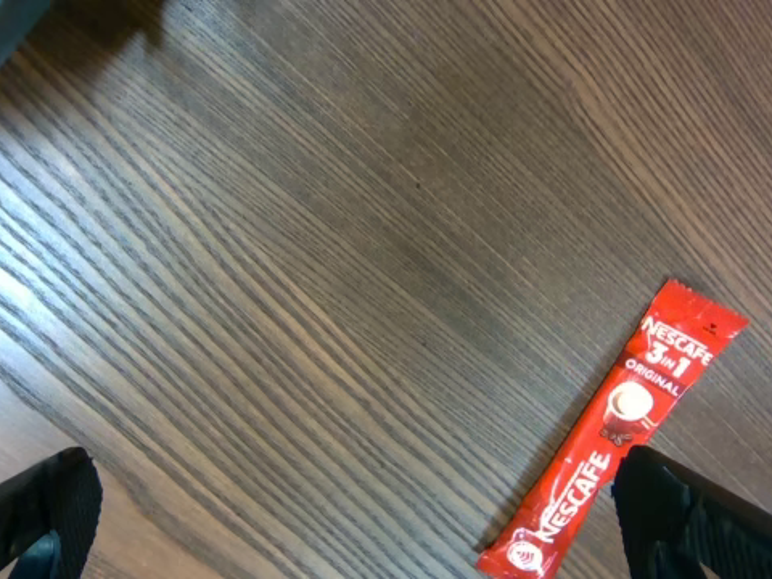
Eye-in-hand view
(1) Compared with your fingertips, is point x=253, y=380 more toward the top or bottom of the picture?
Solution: Top.
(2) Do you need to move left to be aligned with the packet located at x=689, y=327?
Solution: no
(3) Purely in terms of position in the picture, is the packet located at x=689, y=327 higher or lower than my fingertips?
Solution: Higher.
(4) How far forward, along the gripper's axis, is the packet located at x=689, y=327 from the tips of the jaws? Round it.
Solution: Roughly 5 in.
